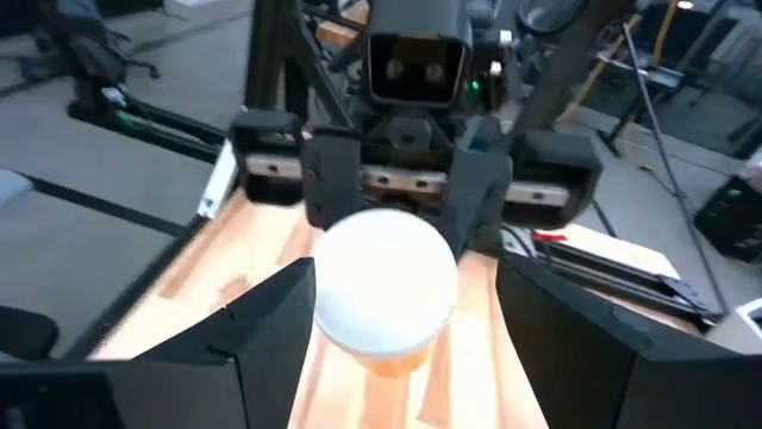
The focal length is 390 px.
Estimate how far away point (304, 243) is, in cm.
49.3
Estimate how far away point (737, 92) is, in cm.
390.1
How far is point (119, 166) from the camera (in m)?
1.811
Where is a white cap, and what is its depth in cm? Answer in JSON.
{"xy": [385, 260], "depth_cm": 11.1}
